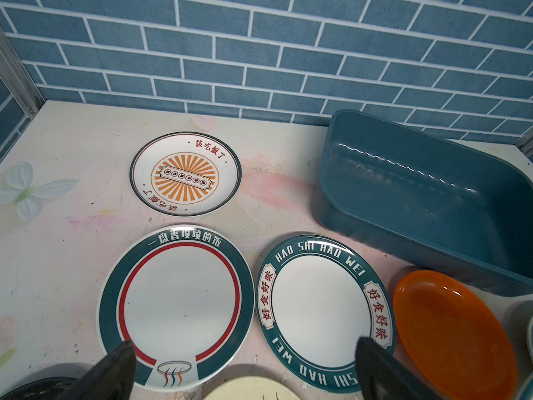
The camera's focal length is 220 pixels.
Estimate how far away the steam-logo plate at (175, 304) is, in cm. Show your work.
Real size ≈ 17.9 cm
Opposite edges: (126, 252), (228, 361)
Apparent size = √((228 - 126)² + (361 - 252)²) = 149 px
Depth = focal length × real size / apparent size = 220 × 17.9 / 149 = 26.4 cm
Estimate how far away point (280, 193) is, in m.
0.396
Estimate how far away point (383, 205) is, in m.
0.403
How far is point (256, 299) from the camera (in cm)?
28.5
